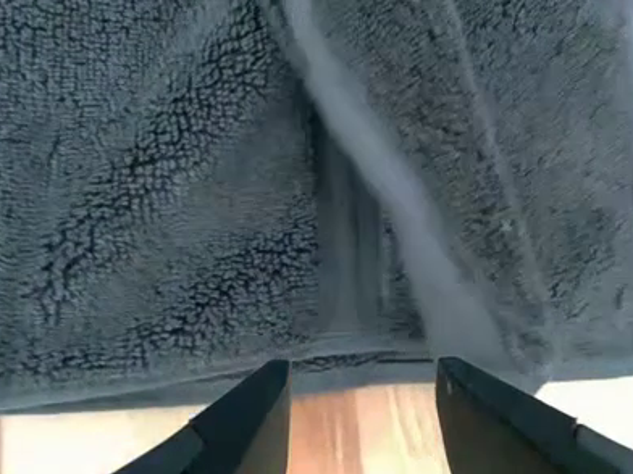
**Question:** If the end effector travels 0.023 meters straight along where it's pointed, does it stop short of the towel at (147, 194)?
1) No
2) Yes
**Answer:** 2) Yes

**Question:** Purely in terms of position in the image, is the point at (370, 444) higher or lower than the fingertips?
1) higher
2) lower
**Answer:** 2) lower

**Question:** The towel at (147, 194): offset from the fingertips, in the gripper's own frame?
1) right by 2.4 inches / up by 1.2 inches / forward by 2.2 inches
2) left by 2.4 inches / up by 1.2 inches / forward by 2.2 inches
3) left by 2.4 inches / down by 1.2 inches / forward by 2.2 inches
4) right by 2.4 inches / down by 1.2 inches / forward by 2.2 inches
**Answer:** 2) left by 2.4 inches / up by 1.2 inches / forward by 2.2 inches

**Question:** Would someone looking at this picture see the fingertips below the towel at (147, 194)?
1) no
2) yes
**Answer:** 2) yes

